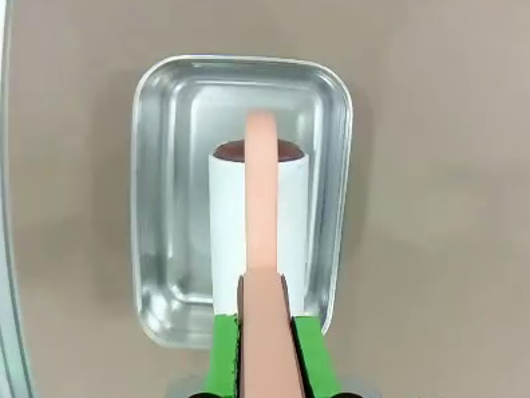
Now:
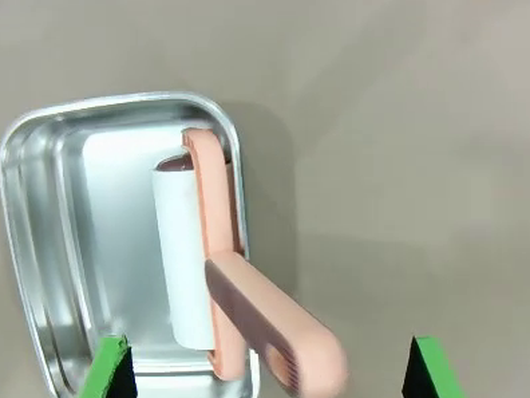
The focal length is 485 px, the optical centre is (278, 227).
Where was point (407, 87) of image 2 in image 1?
[475, 91]
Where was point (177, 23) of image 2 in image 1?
[298, 4]
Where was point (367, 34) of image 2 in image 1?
[450, 43]
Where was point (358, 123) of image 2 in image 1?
[433, 114]
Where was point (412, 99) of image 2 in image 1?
[477, 102]
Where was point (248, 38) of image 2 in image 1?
[356, 28]
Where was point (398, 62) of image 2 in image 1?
[471, 70]
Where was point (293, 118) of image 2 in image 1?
[383, 101]
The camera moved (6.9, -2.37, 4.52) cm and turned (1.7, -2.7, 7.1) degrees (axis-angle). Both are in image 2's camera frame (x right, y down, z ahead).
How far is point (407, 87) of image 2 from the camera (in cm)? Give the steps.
In image 1: (475, 91)
Lens distortion: too large to triangulate
Depth ≈ 27.5 cm
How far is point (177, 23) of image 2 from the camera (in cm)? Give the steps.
In image 1: (298, 4)
Lens distortion: too large to triangulate
Depth ≈ 26.3 cm
